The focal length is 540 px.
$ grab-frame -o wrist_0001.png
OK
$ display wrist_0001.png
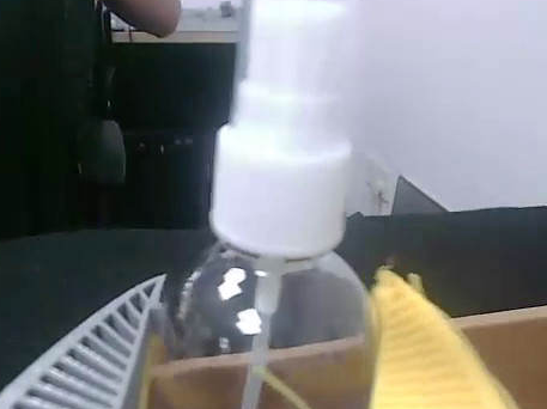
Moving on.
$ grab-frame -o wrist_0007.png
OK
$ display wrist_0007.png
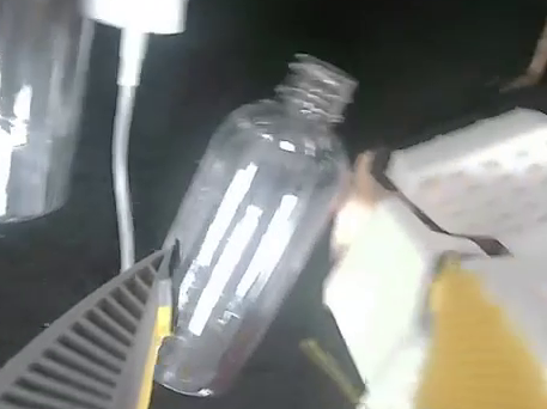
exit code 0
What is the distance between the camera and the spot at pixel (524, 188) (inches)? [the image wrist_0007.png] 7.9
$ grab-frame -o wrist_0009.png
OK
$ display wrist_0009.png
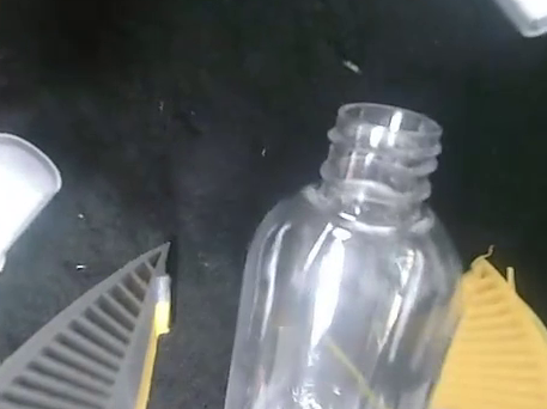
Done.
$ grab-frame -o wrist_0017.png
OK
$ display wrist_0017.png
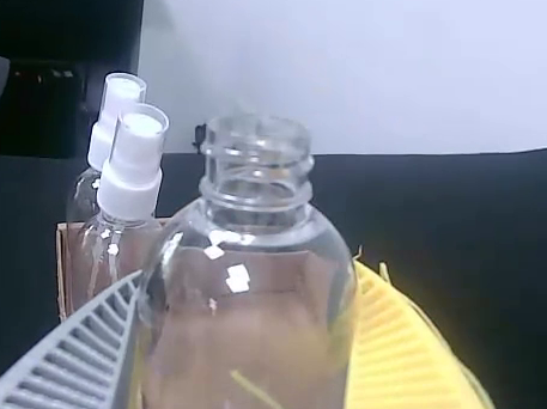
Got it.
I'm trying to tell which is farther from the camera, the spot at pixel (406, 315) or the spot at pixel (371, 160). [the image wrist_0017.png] spot at pixel (371, 160)
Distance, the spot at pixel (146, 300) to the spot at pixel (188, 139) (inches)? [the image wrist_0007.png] 3.2
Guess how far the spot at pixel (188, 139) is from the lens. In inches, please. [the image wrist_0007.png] 7.1
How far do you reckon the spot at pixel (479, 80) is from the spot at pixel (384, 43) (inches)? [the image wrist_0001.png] 17.0
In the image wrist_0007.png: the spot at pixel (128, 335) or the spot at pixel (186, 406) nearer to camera spot at pixel (128, 335)
